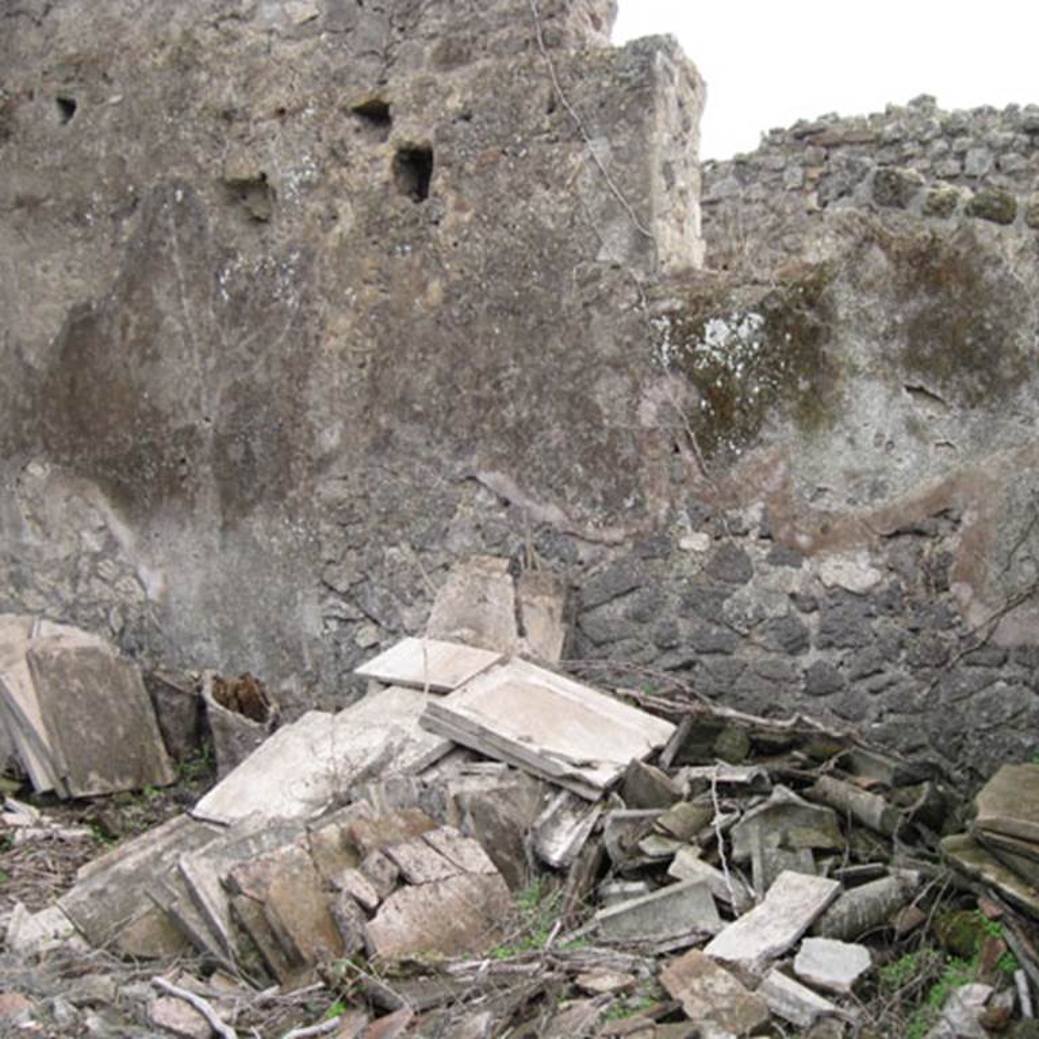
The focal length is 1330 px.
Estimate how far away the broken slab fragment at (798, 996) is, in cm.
307.8
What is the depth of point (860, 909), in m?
3.46
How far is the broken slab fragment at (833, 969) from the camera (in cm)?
322.5
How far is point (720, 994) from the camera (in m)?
3.11
